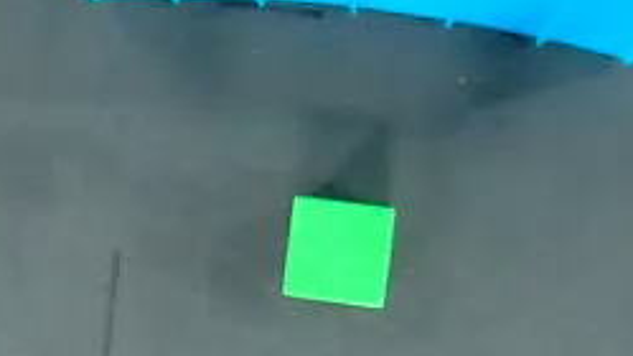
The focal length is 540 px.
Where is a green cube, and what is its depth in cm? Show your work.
Location: (336, 263)
Edges: (289, 246), (390, 258)
Size in the image = √((390 − 289)² + (258 − 246)²) = 102 px
Physical size ≈ 2.9 cm
Distance from the camera = focal length × physical size / size in the image = 540 × 2.9 / 102 = 15.4 cm
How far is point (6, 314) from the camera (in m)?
0.190
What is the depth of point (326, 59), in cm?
18.4
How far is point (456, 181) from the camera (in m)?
0.182
